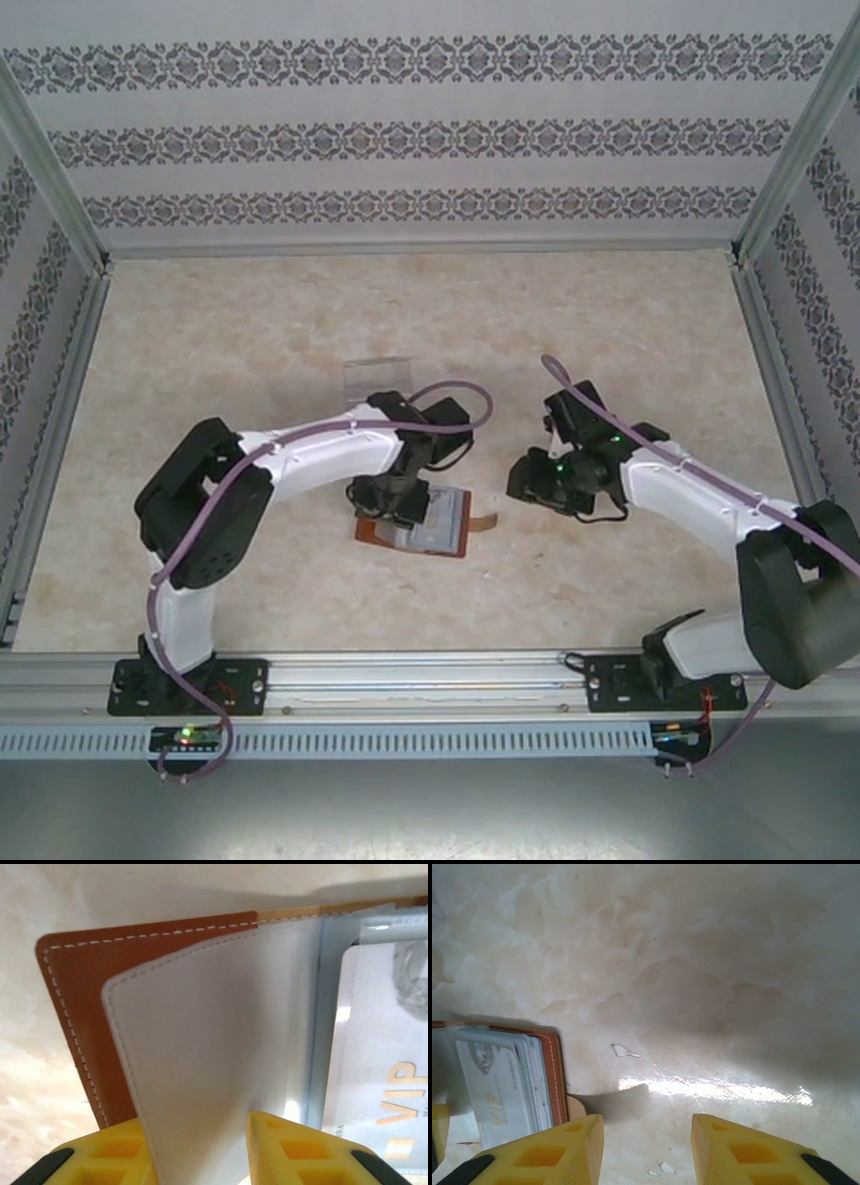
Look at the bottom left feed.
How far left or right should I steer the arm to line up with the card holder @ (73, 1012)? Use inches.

Just about 1.4 inches left.

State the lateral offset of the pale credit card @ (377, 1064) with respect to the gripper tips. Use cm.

Probably 5.2 centimeters right.

